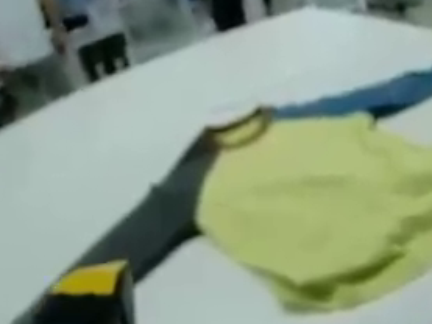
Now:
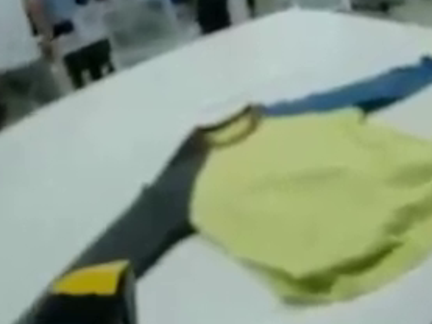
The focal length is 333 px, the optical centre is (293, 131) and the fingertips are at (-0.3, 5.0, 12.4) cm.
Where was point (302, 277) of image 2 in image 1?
[304, 284]
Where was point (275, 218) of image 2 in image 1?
[280, 224]
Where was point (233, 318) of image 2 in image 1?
[234, 321]
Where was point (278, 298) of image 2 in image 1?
[279, 303]
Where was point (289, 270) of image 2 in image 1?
[291, 276]
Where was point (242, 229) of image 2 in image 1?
[248, 233]
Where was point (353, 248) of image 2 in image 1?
[356, 256]
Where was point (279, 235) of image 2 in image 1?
[284, 241]
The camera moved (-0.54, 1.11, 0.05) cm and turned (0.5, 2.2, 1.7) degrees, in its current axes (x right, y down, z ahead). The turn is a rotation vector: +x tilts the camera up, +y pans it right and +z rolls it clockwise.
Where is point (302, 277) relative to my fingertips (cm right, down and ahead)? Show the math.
Same point in image 1: (304, 284)
Lens distortion: too large to triangulate
Depth by eye ~ 29.7 cm
Right of the camera ~ 0.9 cm
Down from the camera ~ 14.1 cm
Offset = (right, down, depth) - fingertips = (0.9, 14.1, 29.7) - (-0.3, 5.0, 12.4) = (1.2, 9.1, 17.3) cm
Would closing now pinch that exact spot? no
